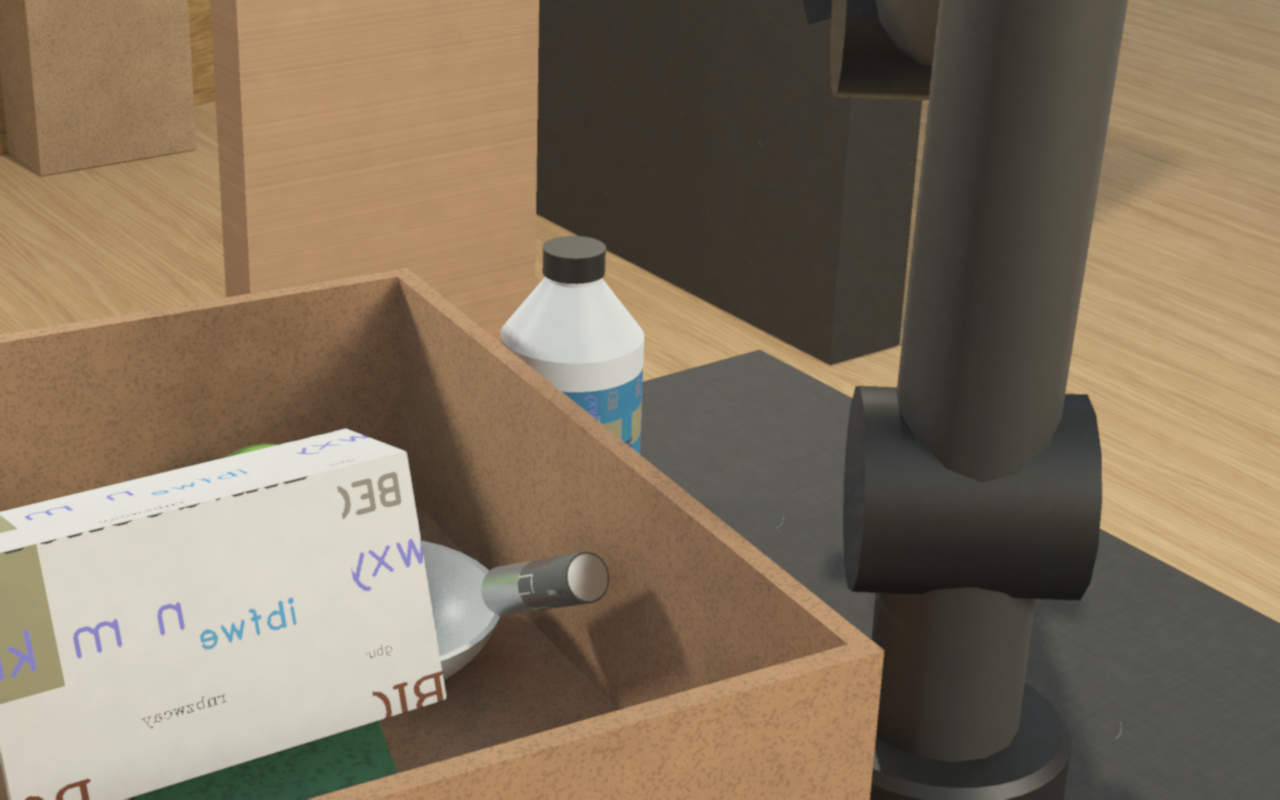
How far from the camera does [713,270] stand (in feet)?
9.924

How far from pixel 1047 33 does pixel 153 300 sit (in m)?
2.477

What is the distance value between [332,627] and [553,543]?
16.0 centimetres

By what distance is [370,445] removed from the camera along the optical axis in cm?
79.5

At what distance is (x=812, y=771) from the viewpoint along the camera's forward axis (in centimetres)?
71.7

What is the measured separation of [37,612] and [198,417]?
278mm

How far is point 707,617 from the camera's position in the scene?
0.800 metres

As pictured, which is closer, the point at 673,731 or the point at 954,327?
the point at 673,731

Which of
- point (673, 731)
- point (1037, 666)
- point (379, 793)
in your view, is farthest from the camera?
point (1037, 666)

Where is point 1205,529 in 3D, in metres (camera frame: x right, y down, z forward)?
(0.671, 0.154, 2.460)

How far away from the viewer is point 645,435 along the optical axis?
113.7cm

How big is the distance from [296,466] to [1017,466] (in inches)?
10.49

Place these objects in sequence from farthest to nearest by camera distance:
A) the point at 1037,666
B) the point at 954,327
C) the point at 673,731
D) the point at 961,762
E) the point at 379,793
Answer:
1. the point at 1037,666
2. the point at 961,762
3. the point at 954,327
4. the point at 673,731
5. the point at 379,793

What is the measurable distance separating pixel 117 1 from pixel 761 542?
2678 mm

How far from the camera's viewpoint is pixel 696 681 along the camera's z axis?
2.682 feet

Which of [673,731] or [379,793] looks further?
[673,731]

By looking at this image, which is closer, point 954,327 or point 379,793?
point 379,793

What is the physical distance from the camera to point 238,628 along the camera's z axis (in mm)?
754

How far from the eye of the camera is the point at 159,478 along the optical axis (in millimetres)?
788

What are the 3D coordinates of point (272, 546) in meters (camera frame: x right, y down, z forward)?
(-0.134, 0.053, 0.757)

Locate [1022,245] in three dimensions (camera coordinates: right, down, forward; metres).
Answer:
(0.129, -0.052, 0.700)

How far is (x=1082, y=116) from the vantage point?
0.681 m

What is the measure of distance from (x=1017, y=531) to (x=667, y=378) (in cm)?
47.7
